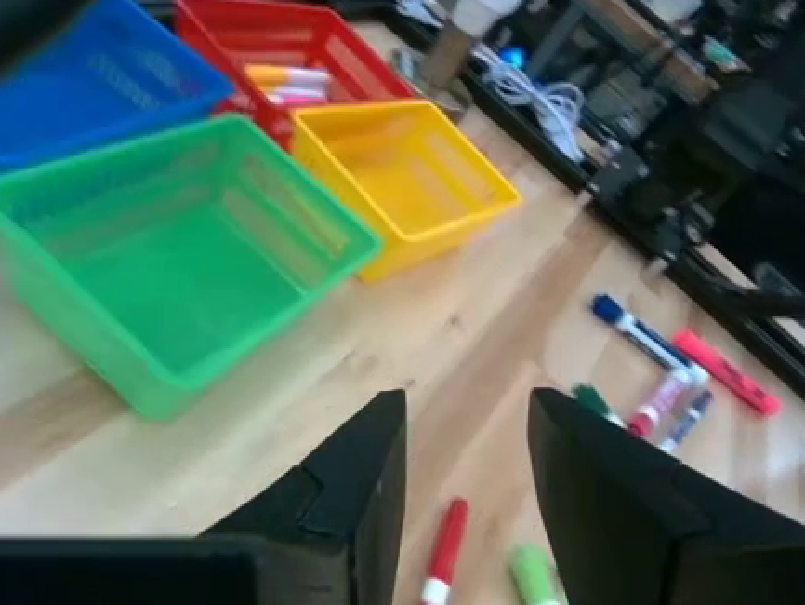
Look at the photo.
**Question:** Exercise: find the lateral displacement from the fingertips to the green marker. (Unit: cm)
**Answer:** Right 4.5cm

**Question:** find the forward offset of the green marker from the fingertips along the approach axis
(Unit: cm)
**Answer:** Roughly 14.9cm

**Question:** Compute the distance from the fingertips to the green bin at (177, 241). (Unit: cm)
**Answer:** Roughly 27.0cm

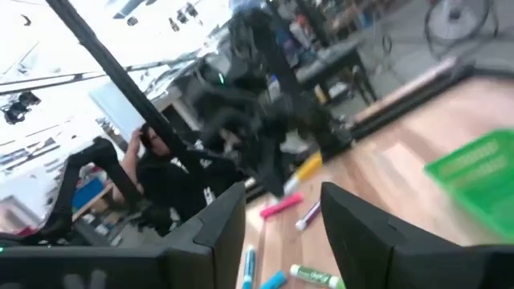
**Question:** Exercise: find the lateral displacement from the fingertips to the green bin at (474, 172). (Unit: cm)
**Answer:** Right 29.4cm

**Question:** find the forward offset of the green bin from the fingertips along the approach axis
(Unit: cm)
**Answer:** Roughly 23.2cm

